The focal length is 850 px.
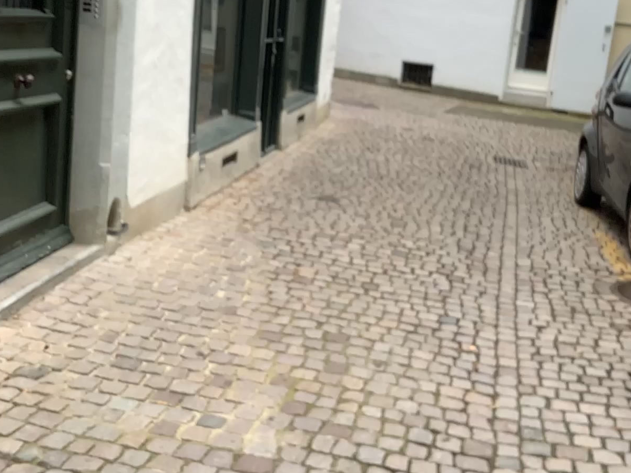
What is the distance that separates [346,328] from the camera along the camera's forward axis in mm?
3877

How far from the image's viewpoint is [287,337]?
3710 millimetres

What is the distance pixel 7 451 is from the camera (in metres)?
2.62

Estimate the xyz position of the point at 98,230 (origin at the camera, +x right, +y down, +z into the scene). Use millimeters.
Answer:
(-1142, -35, 4556)

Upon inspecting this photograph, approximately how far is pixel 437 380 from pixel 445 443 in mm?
513

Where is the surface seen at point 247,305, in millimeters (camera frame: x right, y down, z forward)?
(-314, 322, 4023)

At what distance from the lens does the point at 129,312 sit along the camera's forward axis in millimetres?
3743

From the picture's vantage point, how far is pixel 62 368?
3165mm

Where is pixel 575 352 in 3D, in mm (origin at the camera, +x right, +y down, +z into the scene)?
(1199, 538, 3866)

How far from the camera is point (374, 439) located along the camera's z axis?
9.61 feet

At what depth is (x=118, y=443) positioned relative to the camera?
273 cm

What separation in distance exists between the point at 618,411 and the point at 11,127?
2.82m

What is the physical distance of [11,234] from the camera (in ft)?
12.7

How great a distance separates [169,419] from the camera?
2903mm
